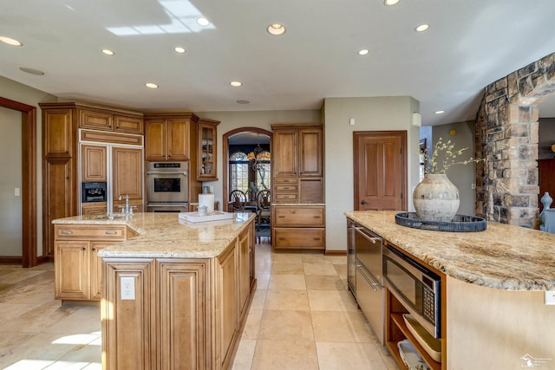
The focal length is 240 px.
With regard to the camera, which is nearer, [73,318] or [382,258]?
[382,258]

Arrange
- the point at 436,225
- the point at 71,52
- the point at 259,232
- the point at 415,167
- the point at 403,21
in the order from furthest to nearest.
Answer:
the point at 259,232 → the point at 415,167 → the point at 71,52 → the point at 403,21 → the point at 436,225

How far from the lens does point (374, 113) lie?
3.94 meters

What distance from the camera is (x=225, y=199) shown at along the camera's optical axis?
15.8 feet

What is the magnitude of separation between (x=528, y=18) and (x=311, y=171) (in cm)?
299

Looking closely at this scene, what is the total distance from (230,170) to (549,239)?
8.48m

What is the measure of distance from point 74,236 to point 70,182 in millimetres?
1926

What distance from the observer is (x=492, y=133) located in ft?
11.8

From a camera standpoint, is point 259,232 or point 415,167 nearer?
point 415,167

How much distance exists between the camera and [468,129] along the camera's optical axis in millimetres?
5508

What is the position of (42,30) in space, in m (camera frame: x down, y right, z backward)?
(-1.42, -2.16, -2.18)

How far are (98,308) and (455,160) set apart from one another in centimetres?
724

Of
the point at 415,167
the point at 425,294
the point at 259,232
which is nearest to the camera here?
the point at 425,294

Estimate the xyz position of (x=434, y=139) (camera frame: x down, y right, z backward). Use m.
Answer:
(-1.18, 4.04, -6.11)

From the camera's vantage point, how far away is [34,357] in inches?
65.7

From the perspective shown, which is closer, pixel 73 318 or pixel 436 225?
pixel 436 225

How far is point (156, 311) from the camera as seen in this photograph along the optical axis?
1.26 metres

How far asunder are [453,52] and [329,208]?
254 cm

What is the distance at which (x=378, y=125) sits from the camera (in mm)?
3928

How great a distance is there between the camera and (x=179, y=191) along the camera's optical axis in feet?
13.8

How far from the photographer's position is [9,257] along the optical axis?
357 centimetres

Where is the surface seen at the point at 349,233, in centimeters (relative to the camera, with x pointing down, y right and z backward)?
(51, 75, -250)

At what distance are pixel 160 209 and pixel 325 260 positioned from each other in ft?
9.67
